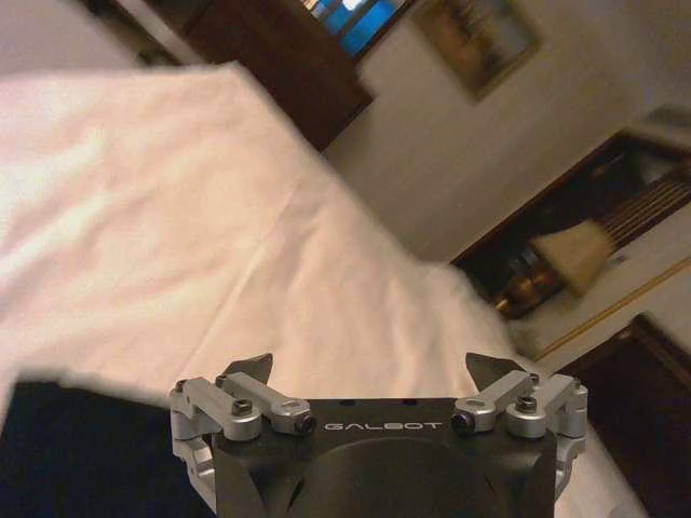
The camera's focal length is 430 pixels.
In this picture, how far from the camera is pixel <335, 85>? 8.8 feet.
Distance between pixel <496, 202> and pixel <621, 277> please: 4.6 feet.
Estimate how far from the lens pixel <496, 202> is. 11.6 feet.
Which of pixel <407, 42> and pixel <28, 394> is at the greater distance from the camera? Pixel <407, 42>.
